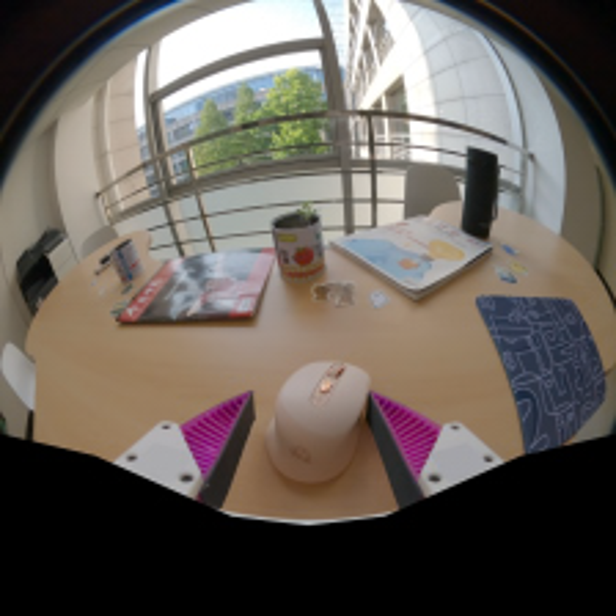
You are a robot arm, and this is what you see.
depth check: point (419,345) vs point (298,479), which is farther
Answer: That would be point (419,345).
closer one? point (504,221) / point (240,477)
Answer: The closer one is point (240,477).
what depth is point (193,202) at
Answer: That's 170.9 centimetres.
